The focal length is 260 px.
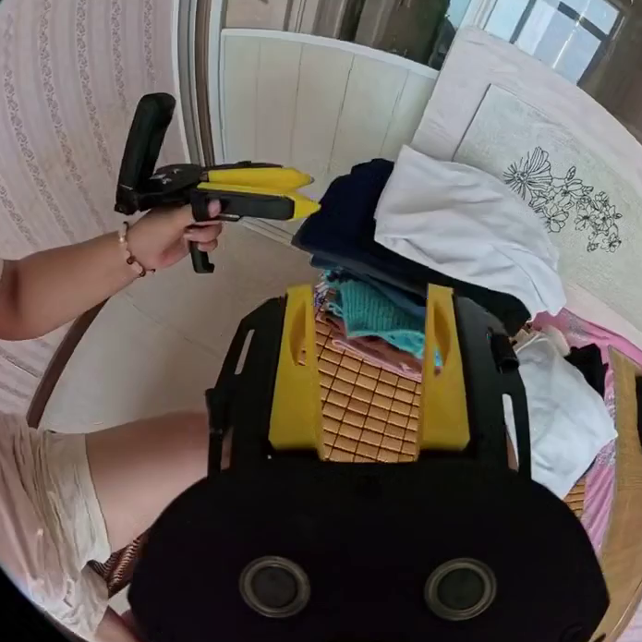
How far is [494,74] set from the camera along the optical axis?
266 mm

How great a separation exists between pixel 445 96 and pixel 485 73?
0.099m

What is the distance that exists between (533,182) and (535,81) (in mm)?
227

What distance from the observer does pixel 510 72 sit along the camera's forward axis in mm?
246

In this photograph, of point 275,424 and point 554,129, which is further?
point 554,129

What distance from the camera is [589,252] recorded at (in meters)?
0.410

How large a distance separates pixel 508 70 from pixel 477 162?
216 mm

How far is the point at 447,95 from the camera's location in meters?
0.347

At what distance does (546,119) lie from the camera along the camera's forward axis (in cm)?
27.4

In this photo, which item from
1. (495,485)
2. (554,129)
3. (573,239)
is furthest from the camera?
(573,239)

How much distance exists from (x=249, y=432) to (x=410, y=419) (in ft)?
1.855

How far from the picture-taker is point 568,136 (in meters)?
0.268

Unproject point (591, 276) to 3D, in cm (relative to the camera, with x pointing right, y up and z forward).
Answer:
(73.7, 9.4, 44.8)

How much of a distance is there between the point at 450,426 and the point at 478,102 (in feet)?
1.941

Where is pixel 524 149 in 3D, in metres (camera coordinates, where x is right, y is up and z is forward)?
(0.412, 0.350, 0.345)

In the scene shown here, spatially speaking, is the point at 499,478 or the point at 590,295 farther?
the point at 590,295

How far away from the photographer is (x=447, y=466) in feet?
0.159

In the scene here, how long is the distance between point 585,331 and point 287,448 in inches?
38.67

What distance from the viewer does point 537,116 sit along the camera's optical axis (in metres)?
0.281

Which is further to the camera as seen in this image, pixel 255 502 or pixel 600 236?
pixel 600 236

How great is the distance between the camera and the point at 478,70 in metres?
0.277

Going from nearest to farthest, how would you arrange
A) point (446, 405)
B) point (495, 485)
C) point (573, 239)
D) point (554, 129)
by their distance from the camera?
point (495, 485)
point (446, 405)
point (554, 129)
point (573, 239)

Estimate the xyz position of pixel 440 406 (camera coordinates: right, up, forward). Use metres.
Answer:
(0.032, -0.025, 0.065)
